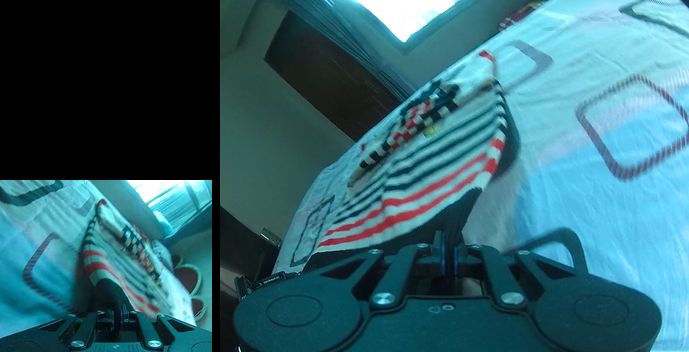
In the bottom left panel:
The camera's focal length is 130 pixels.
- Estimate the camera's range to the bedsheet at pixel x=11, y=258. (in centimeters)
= 12.4
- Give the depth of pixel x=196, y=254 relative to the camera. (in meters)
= 1.996
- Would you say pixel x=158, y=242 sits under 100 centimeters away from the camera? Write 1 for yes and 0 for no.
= 0
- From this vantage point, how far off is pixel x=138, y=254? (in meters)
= 0.431
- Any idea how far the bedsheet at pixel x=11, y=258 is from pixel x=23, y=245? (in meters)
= 0.031
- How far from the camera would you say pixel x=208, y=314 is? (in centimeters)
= 128.2
